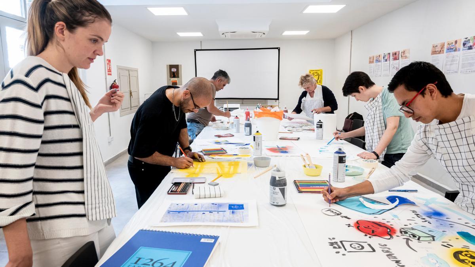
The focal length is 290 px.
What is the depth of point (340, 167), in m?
1.782
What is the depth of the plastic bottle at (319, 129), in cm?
320.3
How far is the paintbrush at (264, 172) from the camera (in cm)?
200.1
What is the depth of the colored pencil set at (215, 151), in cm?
253.3
